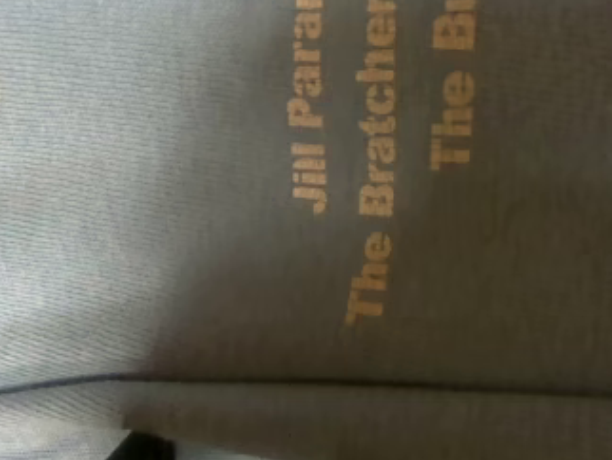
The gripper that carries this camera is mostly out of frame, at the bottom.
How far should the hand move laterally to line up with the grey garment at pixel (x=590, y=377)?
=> Estimate: 4.6 centimetres to the right.
